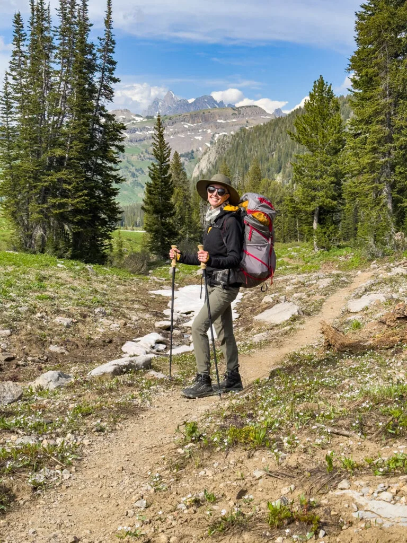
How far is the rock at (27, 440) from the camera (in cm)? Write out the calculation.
Edge pixels: (14, 441), (37, 440)
Actual size: about 31.8 cm
Size in the image = sqrt((37 - 14)^2 + (441 - 440)^2) = 23 px
Focal length: about 370 px
Distance from the camera = focal length * actual size / size in the image = 370 * 31.8 / 23 = 511.6 cm
